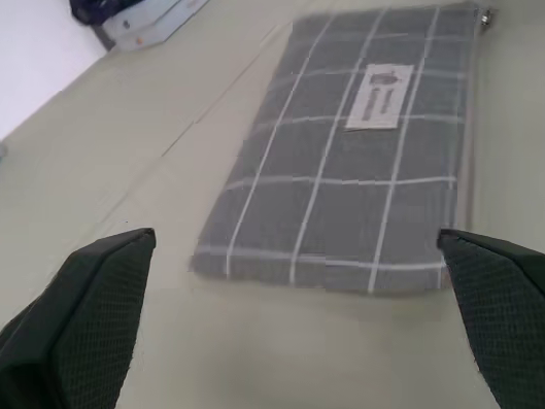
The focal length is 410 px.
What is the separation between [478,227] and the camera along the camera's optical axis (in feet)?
0.543

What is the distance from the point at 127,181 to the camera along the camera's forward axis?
0.333m

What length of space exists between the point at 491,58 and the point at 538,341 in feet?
0.707

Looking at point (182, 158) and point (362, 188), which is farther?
point (182, 158)

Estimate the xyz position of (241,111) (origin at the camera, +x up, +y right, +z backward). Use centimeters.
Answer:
(7.6, -2.5, -33.1)

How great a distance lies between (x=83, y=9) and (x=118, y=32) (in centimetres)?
5.8

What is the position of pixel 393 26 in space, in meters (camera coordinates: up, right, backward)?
(0.118, 0.079, -0.270)

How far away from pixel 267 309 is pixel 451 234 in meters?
0.095

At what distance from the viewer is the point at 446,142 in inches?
7.90

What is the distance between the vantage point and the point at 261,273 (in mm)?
188

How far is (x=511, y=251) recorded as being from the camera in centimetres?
7.9

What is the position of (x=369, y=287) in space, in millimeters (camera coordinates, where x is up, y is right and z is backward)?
(-33, 38, -163)

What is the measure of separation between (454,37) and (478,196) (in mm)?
127

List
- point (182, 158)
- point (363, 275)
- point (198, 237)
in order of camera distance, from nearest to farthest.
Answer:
1. point (363, 275)
2. point (198, 237)
3. point (182, 158)

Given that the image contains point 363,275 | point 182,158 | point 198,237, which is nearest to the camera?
point 363,275

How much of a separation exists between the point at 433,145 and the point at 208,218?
0.123 m

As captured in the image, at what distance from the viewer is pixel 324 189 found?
20.8cm

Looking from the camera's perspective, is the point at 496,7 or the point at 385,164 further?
the point at 496,7

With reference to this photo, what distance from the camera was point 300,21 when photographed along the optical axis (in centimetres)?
32.0

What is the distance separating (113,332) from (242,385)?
3.72 inches

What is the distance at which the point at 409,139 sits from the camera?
8.24 inches

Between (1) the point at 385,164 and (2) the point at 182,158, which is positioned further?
(2) the point at 182,158

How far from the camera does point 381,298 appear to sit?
0.159 metres
